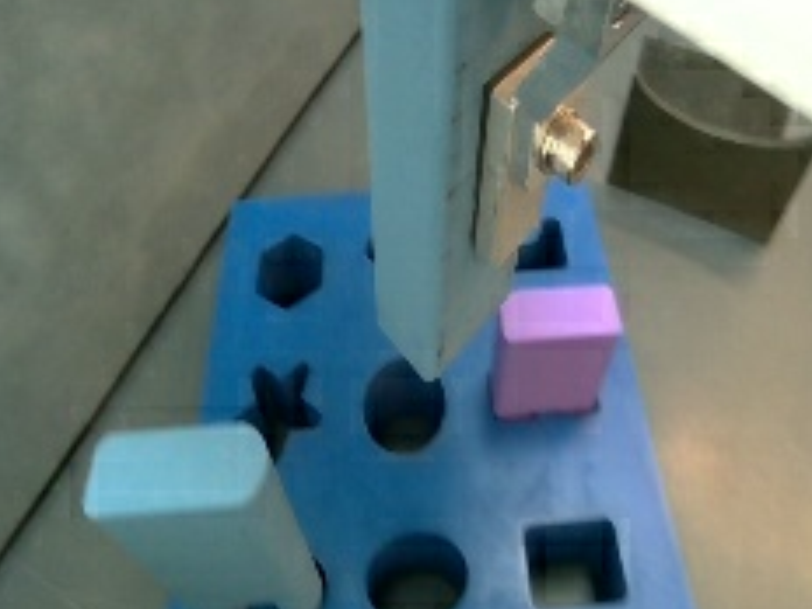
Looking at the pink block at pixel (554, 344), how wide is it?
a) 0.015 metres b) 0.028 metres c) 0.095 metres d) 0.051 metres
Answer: d
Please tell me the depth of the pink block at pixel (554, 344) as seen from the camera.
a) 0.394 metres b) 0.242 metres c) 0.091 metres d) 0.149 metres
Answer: b
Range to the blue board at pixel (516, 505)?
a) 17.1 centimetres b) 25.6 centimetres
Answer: b
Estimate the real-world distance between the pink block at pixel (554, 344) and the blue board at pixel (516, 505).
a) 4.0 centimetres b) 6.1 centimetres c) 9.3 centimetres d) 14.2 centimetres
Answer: b
